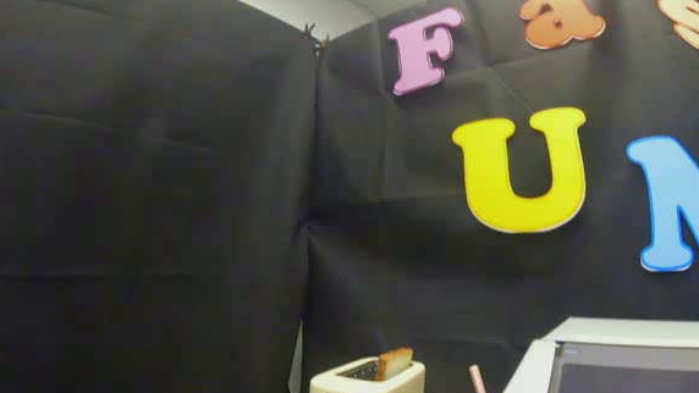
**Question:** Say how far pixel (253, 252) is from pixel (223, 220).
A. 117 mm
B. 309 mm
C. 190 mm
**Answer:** A.

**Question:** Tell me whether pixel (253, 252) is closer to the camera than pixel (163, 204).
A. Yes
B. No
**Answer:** B.

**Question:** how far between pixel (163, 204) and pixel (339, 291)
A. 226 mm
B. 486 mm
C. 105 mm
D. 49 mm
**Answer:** B.

